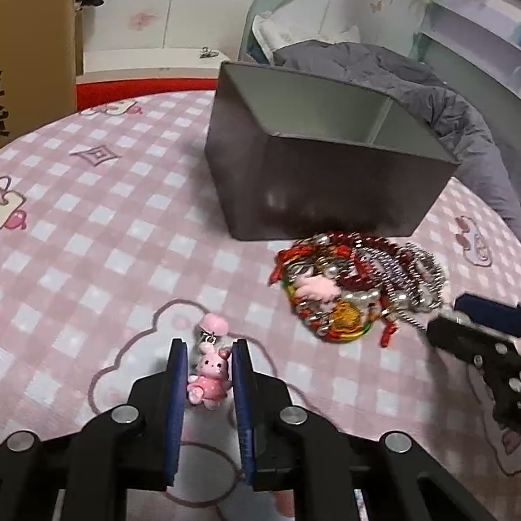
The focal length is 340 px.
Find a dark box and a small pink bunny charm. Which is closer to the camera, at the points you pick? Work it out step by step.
Dark box: at (307, 154), depth: about 14.5 cm
Small pink bunny charm: at (208, 389), depth: about 11.9 cm
Depths: 11.9 < 14.5
Answer: small pink bunny charm
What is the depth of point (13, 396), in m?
0.114
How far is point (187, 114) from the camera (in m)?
0.266
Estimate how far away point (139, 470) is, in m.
0.062
